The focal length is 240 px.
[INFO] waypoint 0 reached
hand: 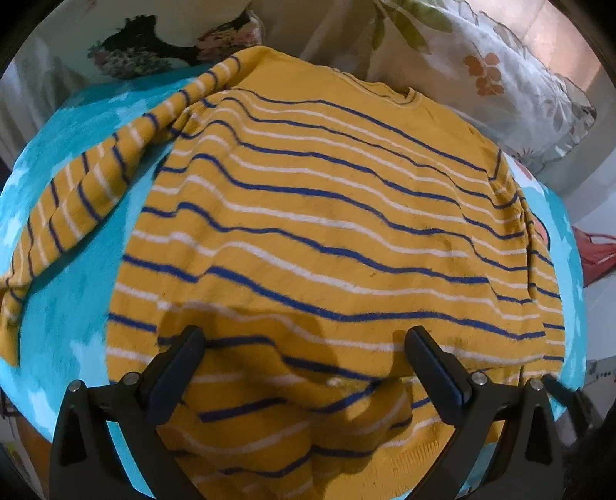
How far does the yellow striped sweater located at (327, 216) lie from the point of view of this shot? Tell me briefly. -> Estimated at 6.0 inches.
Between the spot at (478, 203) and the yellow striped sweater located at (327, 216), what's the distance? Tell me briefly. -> Estimated: 6.4 inches.
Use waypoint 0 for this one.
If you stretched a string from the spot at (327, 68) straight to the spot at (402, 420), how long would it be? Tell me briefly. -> Close to 14.6 inches.
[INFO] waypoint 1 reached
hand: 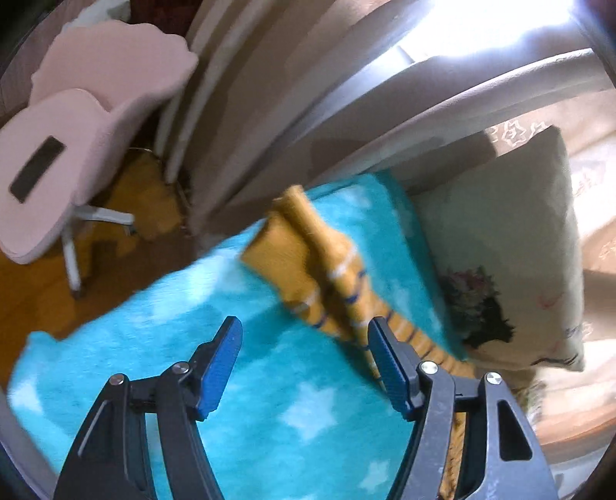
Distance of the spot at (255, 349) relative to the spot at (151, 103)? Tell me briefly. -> Around 16.2 inches.
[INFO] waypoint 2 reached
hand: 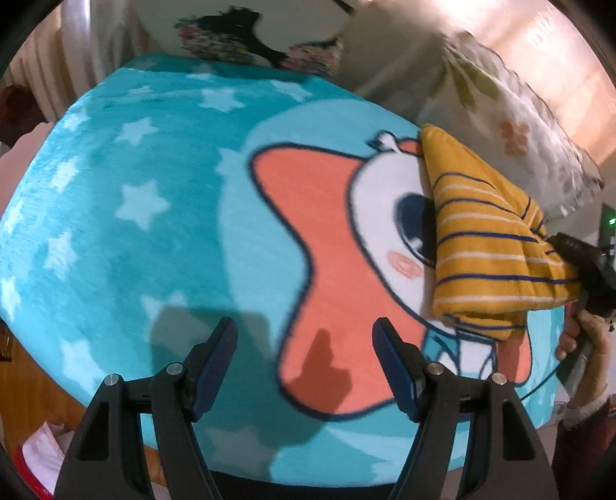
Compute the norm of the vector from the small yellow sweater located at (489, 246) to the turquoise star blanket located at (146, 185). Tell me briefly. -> 13.6 inches
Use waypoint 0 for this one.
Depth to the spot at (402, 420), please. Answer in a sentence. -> The depth is 4.2 inches.
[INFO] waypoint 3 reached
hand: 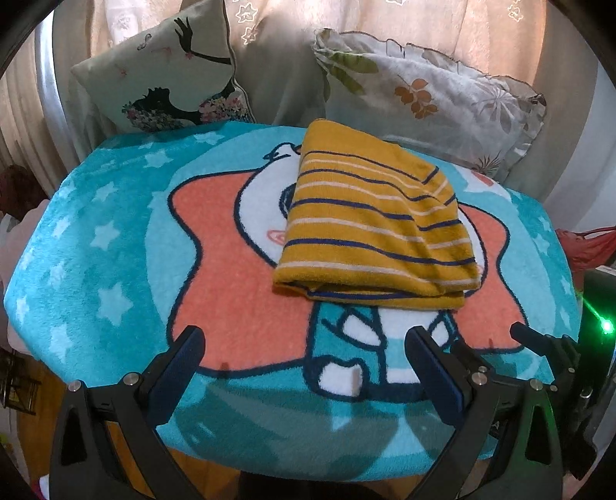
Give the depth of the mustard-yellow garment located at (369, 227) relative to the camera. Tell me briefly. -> Roughly 8.4 inches.
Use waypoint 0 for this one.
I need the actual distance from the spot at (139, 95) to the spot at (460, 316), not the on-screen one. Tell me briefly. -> roughly 15.7 inches
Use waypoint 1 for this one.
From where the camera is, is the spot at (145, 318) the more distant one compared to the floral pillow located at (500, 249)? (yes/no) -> no
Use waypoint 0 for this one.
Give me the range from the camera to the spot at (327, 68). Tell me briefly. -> Roughly 9.3 inches from the viewpoint.
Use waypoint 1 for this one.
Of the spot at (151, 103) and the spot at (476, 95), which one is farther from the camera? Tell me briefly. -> The spot at (151, 103), I'd say.
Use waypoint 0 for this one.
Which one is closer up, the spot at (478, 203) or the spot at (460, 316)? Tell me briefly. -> The spot at (460, 316).
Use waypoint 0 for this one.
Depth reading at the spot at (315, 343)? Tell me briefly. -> 4.6 inches or so.
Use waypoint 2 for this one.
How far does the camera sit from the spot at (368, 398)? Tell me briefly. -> Depth: 6.8 inches.
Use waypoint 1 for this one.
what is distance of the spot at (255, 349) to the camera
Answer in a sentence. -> It's roughly 5.5 inches from the lens.
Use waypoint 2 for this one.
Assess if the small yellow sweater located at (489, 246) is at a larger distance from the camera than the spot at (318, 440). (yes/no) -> yes
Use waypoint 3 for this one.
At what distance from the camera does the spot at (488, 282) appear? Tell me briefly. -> Estimated at 9.6 inches.
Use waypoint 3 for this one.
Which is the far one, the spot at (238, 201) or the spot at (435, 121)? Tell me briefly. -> The spot at (435, 121), by depth.
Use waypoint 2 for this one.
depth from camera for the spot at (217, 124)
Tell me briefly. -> 8.8 inches from the camera.
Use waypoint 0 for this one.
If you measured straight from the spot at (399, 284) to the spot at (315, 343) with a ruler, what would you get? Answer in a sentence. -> My estimate is 2.5 inches.
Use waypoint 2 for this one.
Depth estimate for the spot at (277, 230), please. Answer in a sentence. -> I'd estimate 7.9 inches.
